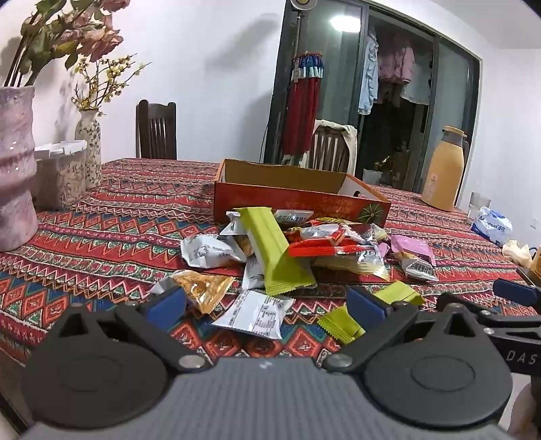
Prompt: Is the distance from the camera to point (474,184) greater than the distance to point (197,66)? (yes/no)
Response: yes

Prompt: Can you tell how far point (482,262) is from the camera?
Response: about 40.8 cm

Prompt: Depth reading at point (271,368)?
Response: about 5.8 cm

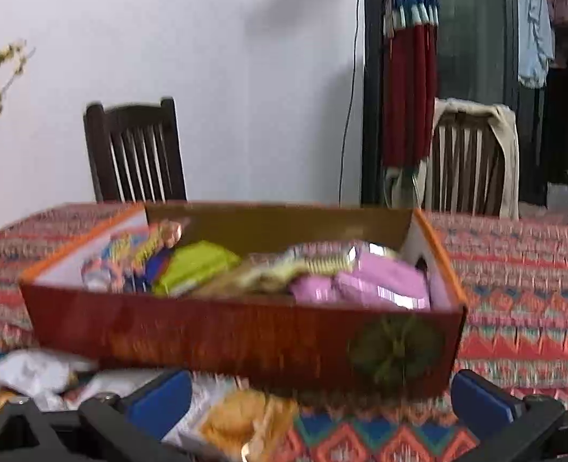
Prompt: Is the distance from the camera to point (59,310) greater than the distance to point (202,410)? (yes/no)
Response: yes

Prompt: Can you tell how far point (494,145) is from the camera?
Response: about 147.6 cm

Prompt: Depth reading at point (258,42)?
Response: about 185.1 cm

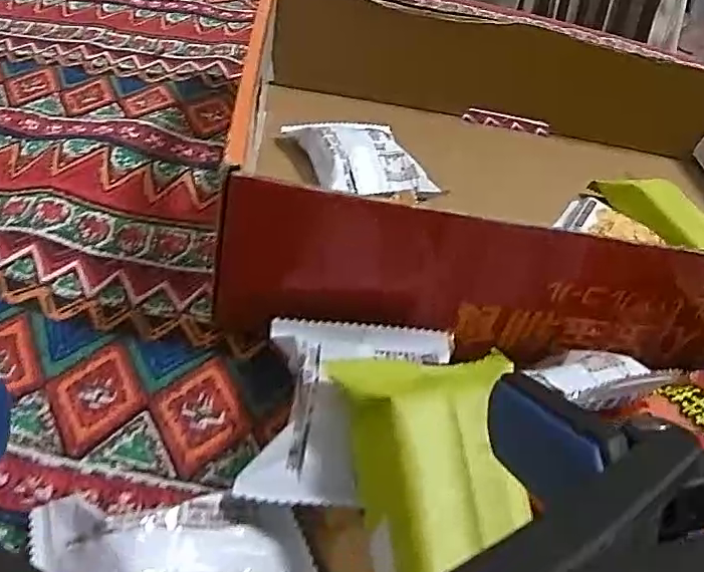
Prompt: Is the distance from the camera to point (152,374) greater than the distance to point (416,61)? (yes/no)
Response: no

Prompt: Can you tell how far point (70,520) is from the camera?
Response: about 18.9 cm

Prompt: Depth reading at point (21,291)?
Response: about 27.1 cm

